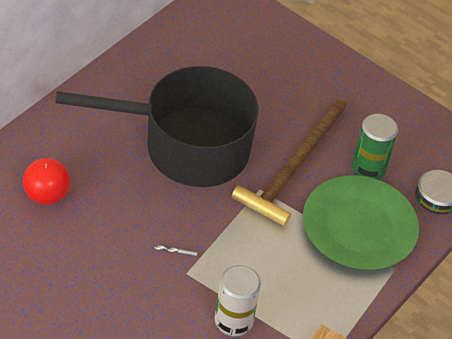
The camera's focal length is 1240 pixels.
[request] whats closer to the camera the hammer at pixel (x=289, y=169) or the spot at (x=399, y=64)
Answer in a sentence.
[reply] Checking the hammer at pixel (x=289, y=169) against the spot at (x=399, y=64), the one with less depth is the hammer at pixel (x=289, y=169).
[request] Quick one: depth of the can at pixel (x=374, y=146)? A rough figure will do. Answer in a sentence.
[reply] Along the camera's viewing axis, the can at pixel (x=374, y=146) is 2.2 meters out.
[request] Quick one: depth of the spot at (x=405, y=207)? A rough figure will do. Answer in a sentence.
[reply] By my estimate, the spot at (x=405, y=207) is 2.3 meters from the camera.
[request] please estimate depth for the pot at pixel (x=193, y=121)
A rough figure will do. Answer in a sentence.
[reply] The range from the camera to the pot at pixel (x=193, y=121) is 2.4 meters.
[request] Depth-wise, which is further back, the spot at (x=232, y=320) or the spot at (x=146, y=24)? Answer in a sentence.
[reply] Measured from the camera, the farther of the spot at (x=232, y=320) and the spot at (x=146, y=24) is the spot at (x=146, y=24).
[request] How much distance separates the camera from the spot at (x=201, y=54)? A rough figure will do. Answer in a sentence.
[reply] Along the camera's viewing axis, the spot at (x=201, y=54) is 2.5 meters out.
